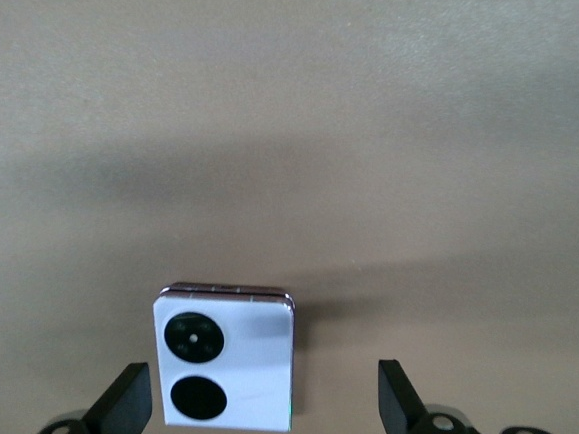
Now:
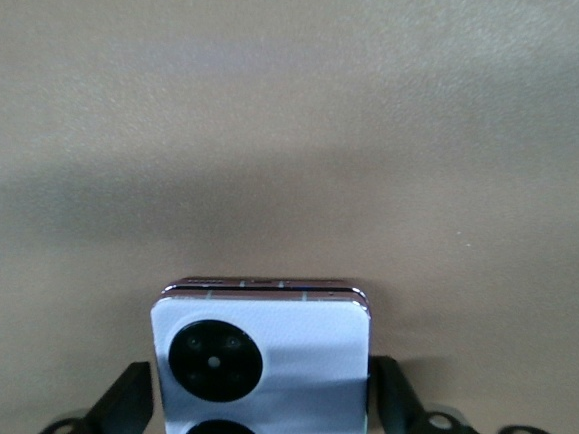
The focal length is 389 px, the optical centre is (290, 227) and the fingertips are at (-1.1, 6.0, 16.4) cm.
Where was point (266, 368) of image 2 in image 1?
[226, 343]
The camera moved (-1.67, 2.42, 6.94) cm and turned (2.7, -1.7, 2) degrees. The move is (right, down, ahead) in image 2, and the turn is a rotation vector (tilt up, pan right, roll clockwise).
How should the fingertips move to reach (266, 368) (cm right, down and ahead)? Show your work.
In image 1: (226, 343)
Lens distortion: small
Corrected for the turn = (226, 343) rotated by (-2.7, 1.7, -2) degrees = (241, 365)
Disparity in x = 241 - 266 = -25 px
Pixels from centre = 241 - 290 = -49 px
Depth = (focal length * move right - pixels from centre * move ahead) / disparity = (389 * (-1.67) - (-49) * 6.94) / (-25) = (-649.63 - (-340.06)) / (-25) = -309.57 / (-25) = 12.4 cm
Right of the camera = (x - centre x) * depth / focal length = (266 - 290) * 12.4 / 389 = -0.8 cm
Down from the camera = (y - centre y) * depth / focal length = (368 - 227) * 12.4 / 389 = 4.5 cm
From the fingertips = (right, down, depth) - fingertips = (-0.8, 4.5, 12.4) - (-1.1, 6.0, 16.4) = (0.3, -1.5, -4.0) cm
Between the fingers? no
